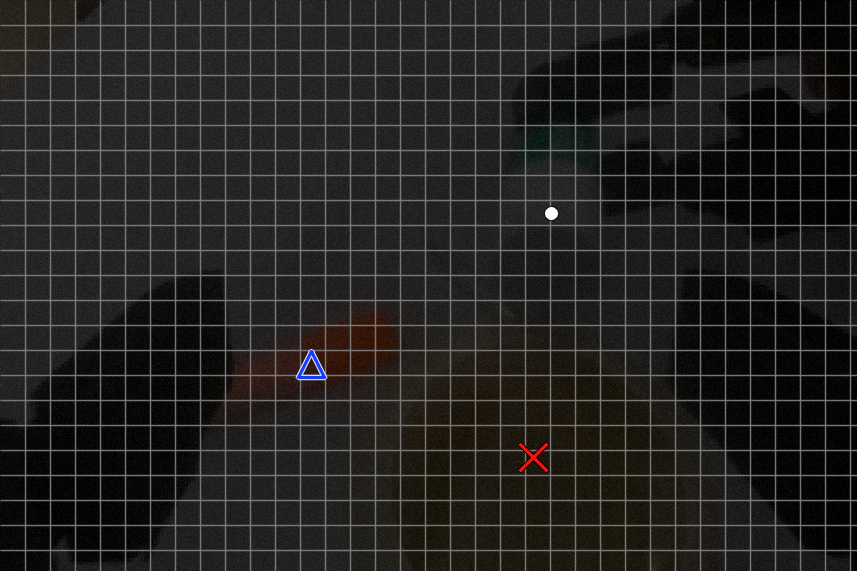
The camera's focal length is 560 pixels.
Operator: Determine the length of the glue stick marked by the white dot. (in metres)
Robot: 0.055 metres
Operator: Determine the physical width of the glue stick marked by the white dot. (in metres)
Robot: 0.029 metres
